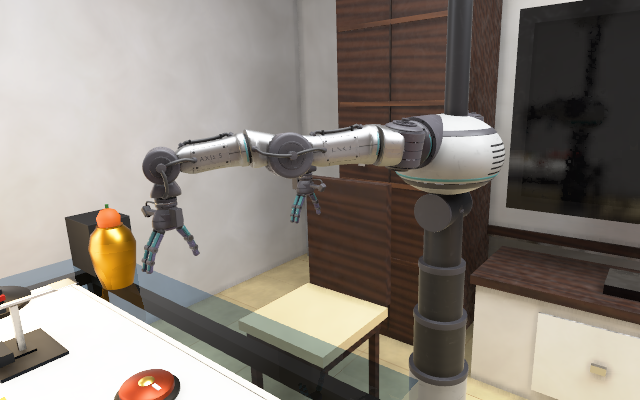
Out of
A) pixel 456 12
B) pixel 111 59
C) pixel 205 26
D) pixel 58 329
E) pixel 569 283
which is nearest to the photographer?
pixel 456 12

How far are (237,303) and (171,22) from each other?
176.5cm

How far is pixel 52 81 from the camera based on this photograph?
2.030 m

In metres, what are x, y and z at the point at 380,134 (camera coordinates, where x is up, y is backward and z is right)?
(0.127, -0.830, 0.117)

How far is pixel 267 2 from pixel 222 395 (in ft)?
9.220

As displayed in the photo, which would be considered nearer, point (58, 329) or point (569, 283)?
point (58, 329)

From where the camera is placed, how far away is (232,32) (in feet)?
9.199

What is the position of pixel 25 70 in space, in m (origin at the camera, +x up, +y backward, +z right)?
(0.586, -1.941, -1.333)

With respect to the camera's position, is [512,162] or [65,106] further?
[65,106]

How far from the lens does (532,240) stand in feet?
7.699

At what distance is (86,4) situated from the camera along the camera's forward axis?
2.104 metres

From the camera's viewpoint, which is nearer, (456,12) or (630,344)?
(456,12)

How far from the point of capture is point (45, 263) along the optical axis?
6.901ft

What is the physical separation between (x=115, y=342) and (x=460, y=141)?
0.910 meters

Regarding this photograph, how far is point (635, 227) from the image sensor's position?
205.8 centimetres

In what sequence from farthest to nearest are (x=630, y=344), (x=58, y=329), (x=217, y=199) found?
(x=217, y=199), (x=630, y=344), (x=58, y=329)

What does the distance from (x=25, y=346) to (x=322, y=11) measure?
2808mm

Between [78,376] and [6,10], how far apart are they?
1.757 m

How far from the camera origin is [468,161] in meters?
0.889

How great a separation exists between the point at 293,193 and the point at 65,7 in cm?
194.4

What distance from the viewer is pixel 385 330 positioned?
7.793 ft

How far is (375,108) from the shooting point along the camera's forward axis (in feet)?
7.001

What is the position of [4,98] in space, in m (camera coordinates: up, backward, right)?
(0.448, -1.893, -1.393)
